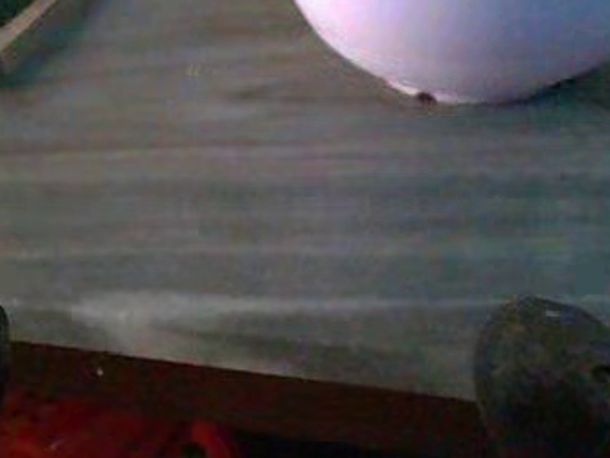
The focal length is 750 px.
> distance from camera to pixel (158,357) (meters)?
0.200 meters.
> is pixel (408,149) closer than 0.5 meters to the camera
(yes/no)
Yes.
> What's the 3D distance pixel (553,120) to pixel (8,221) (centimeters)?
17.8 centimeters.
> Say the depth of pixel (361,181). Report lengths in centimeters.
23.4 centimeters.
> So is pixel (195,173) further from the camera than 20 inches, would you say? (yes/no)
No.
